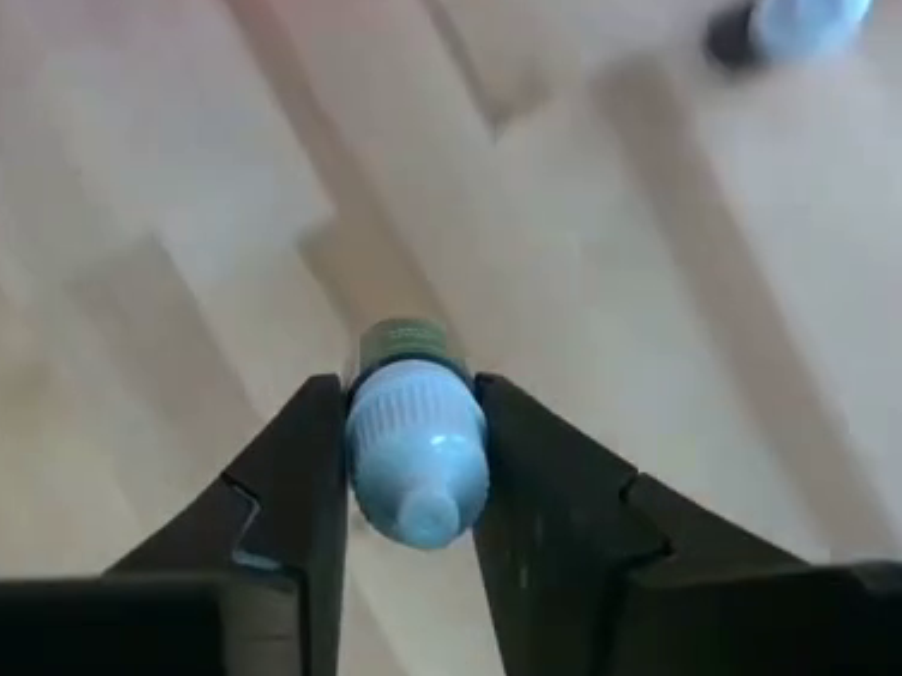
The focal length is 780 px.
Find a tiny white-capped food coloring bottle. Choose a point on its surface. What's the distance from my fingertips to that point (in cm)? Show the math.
Where the fingertips would meet: pixel (422, 424), depth ≈ 10.9 cm
Tiny white-capped food coloring bottle: pixel (418, 447), depth ≈ 8.4 cm
Ahead = object depth - fingertip depth = 8.4 - 10.9 = -2.5 cm
Right of the fingertips ≈ -0.3 cm
Down from the fingertips ≈ -0.2 cm
Distance = sqrt(ahead^2 + right^2 + down^2) = sqrt((-2.5)^2 + (-0.3)^2 + (-0.2)^2) = 2.5 cm
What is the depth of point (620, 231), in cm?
19.7
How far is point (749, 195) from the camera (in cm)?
19.5
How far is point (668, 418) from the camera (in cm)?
20.1
